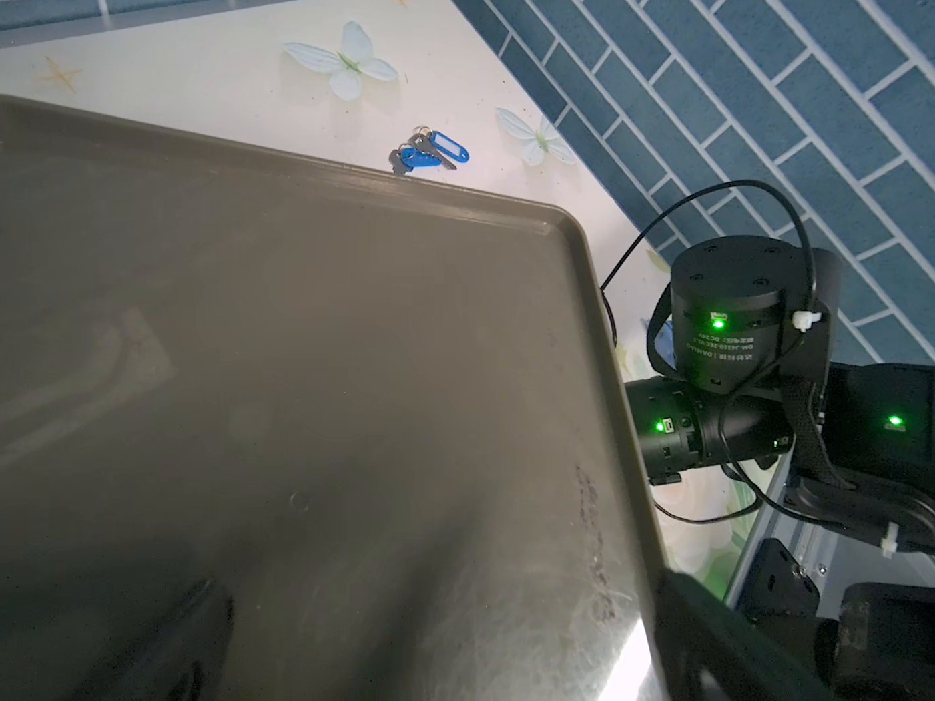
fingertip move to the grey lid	Left by 2.0 inches, up by 0.9 inches, forward by 1.7 inches
